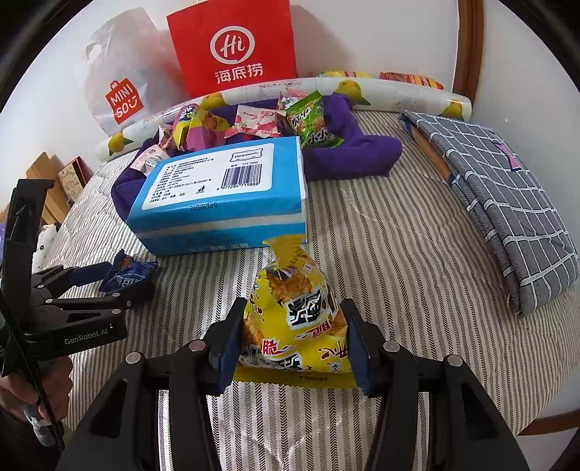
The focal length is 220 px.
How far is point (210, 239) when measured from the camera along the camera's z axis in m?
0.18

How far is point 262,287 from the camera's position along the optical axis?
3.69 inches

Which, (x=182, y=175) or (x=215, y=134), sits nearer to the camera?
(x=182, y=175)

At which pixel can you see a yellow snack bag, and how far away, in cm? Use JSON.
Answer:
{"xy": [295, 315], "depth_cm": 8.9}

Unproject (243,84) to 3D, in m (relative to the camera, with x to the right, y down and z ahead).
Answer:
(-0.100, -0.315, 0.341)

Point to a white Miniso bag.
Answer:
[120,91]

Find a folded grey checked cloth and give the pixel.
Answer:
(508, 203)

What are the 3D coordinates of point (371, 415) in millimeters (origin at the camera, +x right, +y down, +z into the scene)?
(50, 109, 108)

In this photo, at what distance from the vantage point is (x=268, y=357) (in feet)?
0.30

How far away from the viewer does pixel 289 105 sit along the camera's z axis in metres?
0.27

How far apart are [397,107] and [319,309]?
0.43 metres

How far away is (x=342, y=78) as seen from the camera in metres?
0.31

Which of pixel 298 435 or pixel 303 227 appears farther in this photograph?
pixel 303 227

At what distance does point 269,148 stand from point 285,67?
0.29 m

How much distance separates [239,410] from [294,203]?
146 mm

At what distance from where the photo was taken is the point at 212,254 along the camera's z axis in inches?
7.57

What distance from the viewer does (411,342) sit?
13.2 cm

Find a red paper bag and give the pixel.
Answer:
(236,47)

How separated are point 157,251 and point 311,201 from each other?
16.1cm

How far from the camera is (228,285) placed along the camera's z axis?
0.562 ft

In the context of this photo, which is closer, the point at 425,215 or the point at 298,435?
the point at 298,435
